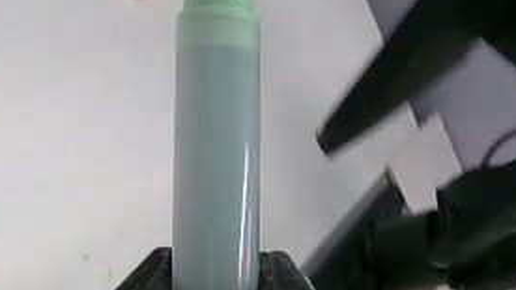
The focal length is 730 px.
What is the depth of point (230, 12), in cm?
12.2
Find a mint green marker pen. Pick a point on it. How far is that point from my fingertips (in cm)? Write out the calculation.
Where the fingertips would meet: pixel (219, 263), depth ≈ 14.9 cm
Mint green marker pen: pixel (215, 173), depth ≈ 12.0 cm
Ahead = object depth − fingertip depth = 12.0 − 14.9 = -2.9 cm
Right of the fingertips ≈ 0.1 cm
Down from the fingertips ≈ -1.8 cm
Straight-line distance = √(ahead² + right² + down²) = √((-2.9)² + 0.1² + (-1.8)²) = 3.4 cm
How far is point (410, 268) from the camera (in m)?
0.561
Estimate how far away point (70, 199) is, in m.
0.363
